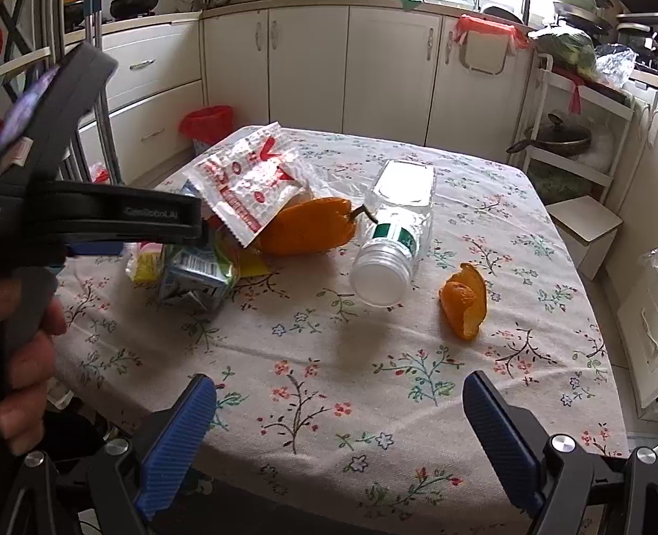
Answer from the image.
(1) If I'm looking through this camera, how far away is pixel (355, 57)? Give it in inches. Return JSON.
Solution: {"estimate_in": 45.7}
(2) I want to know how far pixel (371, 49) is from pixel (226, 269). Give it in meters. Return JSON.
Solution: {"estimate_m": 1.292}
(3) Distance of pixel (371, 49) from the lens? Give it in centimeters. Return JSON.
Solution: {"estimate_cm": 111.8}
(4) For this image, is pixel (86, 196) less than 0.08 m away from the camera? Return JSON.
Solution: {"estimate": false}
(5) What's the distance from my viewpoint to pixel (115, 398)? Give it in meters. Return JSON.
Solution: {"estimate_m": 0.164}
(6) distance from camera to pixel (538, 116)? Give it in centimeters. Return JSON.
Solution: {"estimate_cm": 86.2}
